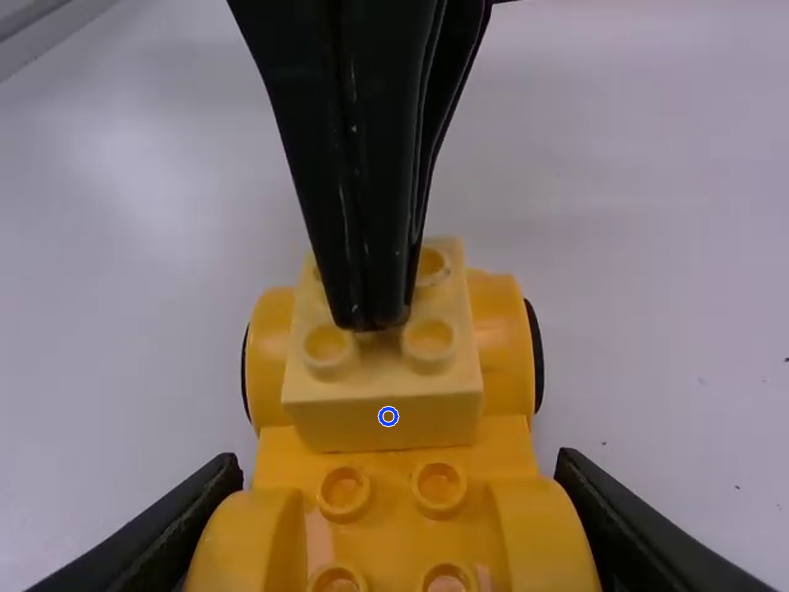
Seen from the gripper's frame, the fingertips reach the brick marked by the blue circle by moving 0.2cm left, 1.9cm up and 0.4cm back.
